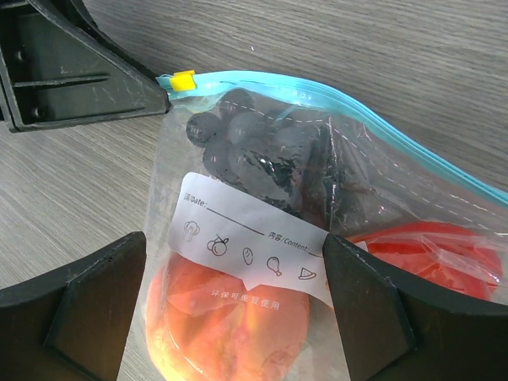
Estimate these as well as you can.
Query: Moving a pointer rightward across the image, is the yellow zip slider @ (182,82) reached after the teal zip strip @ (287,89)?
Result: No.
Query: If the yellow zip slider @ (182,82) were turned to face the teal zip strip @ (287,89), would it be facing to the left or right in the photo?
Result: Right.
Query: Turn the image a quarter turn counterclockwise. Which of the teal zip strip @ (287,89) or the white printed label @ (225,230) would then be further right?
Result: The white printed label.
